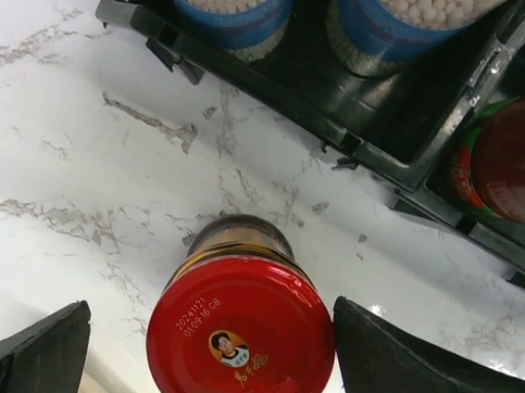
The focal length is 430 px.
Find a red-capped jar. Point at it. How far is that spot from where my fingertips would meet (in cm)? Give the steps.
Where the fingertips would meet: at (210, 310), depth ~ 14.9 cm
Red-capped jar: at (241, 339), depth ~ 14.1 cm
Ahead = object depth - fingertip depth = 14.1 - 14.9 = -0.8 cm
Right of the fingertips ~ 1.1 cm
Down from the fingertips ~ 0.9 cm
Total distance = sqrt(ahead**2 + right**2 + down**2) = sqrt((-0.8)**2 + 1.1**2 + 0.9**2) = 1.6 cm
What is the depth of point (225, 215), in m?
0.273
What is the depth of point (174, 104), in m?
0.260
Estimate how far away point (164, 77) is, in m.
0.257
